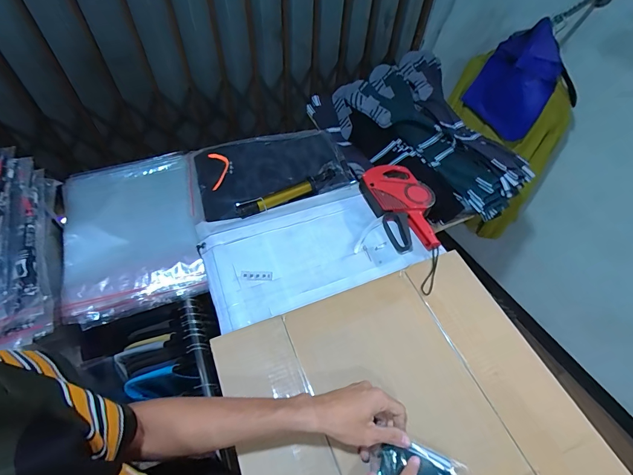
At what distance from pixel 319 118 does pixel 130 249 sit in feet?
2.375

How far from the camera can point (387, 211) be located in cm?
72.6

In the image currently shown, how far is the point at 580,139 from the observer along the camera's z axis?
133.9 centimetres

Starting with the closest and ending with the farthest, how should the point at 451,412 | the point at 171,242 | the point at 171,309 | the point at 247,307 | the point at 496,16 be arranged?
the point at 451,412, the point at 247,307, the point at 171,242, the point at 171,309, the point at 496,16

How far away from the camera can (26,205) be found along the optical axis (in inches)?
25.47

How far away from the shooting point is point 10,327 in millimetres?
501

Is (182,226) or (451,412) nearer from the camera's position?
(451,412)

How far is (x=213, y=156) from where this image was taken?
2.913 feet

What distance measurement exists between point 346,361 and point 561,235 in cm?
138.4

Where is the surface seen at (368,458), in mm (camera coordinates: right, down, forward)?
(74, 312, 484)

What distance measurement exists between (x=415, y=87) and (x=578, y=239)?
101.9 centimetres

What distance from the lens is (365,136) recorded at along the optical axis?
3.410ft

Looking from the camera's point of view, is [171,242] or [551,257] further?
[551,257]

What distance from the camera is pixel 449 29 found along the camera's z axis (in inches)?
62.75

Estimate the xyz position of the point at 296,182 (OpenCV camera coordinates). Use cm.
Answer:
(-4.8, -13.5, 83.6)

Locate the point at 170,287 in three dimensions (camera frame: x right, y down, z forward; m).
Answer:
(-0.313, 0.108, 0.734)

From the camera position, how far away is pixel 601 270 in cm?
142.8

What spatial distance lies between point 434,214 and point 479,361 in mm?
424

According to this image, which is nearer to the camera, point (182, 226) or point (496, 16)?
point (182, 226)

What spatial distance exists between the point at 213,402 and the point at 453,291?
45.2 cm

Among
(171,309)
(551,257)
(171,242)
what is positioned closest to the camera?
(171,242)

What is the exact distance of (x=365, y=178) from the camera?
75.7 centimetres

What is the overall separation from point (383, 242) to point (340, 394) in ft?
1.113
